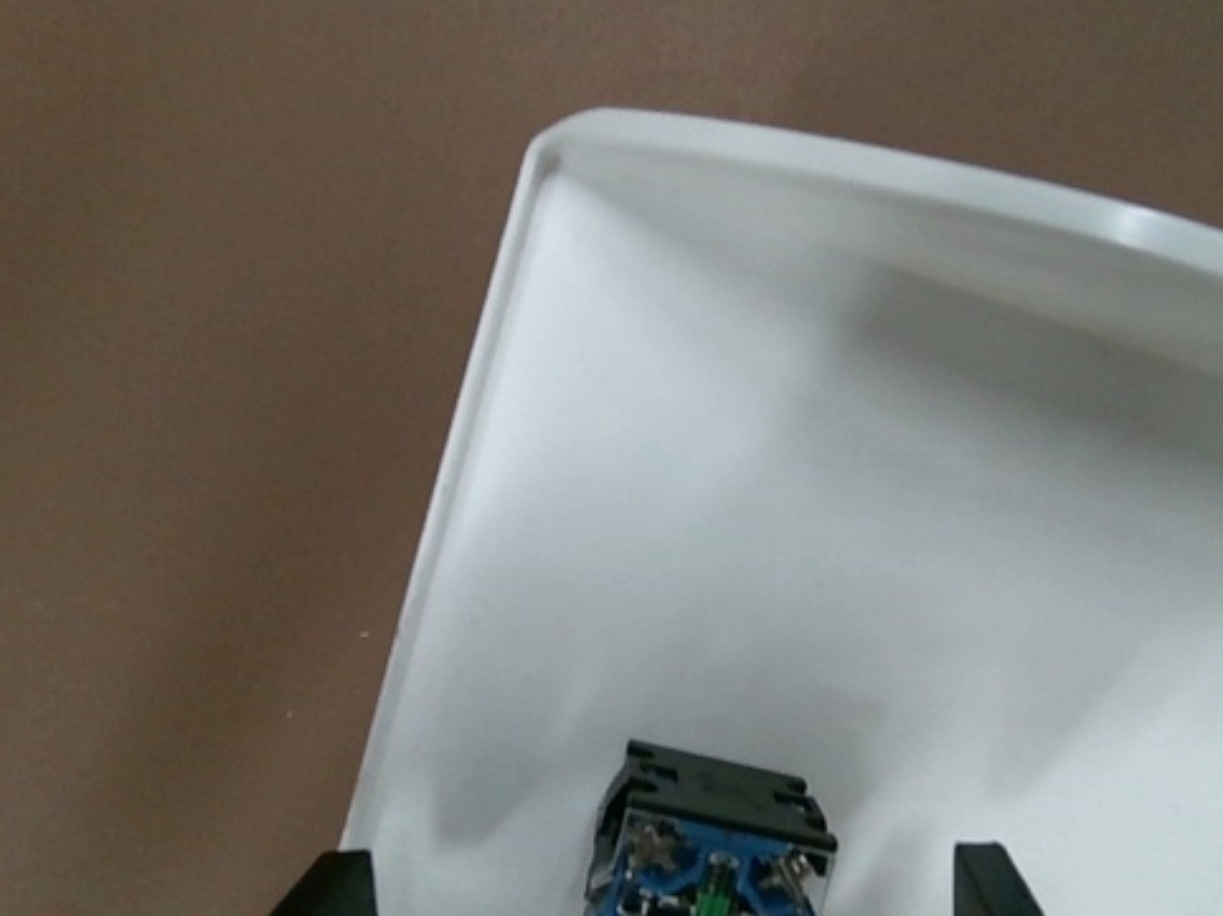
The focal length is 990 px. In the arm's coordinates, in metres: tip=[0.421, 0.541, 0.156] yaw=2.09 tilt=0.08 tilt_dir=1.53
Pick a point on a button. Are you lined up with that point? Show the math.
Button: pixel (696, 912)
Going straight down, the gripper lands at: (664, 863)
Error right in the picture ≈ 0.004 m
Error up in the picture ≈ 0.000 m
Picture right, in the arm's axes = (cos(yaw), sin(yaw)) = (cos(2.09), sin(2.09)) = (-0.496, 0.868)
Picture up, in the arm's axes = (-sin(yaw), cos(yaw)) = (-0.868, -0.496)
Move = error right × picture right + error up × picture up = 0.004 × (-0.496, 0.868) + 0.000 × (-0.868, -0.496) = (-0.002, 0.003) m
Goal = tip + move = (0.421, 0.541) + (-0.002, 0.003) = (0.419, 0.544) m
Distance to move = √((-0.002)² + 0.003²) = 0.004 m
Lined up (within 0.02 m)? 0.004 < 0.02, so yes
